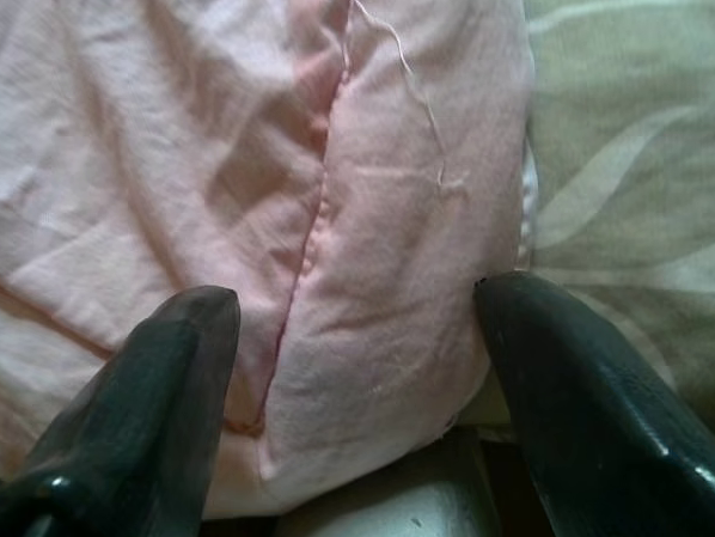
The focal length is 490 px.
1. How much distance separates the camera from the spot at pixel (684, 67)?
12.0 centimeters
2. How much distance separates the camera from the spot at pixel (435, 195)?
10.0 centimeters
3. How much distance separates the camera from the spot at pixel (374, 121)?
10.1 centimeters
4. How much distance separates the camera from the spot at pixel (343, 11)?
10.6 centimeters
